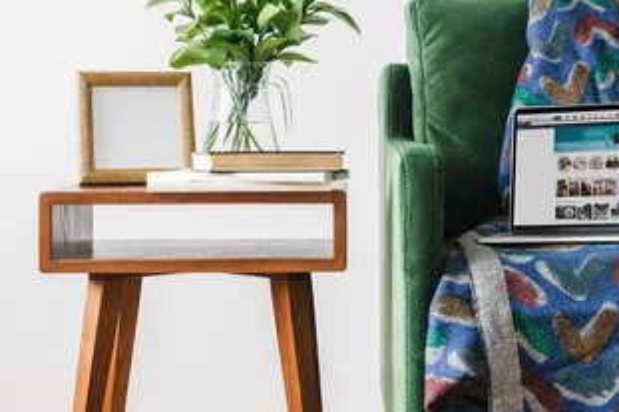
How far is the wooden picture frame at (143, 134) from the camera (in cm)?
186.3
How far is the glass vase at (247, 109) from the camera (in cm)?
185.6
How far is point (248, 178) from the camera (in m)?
1.728
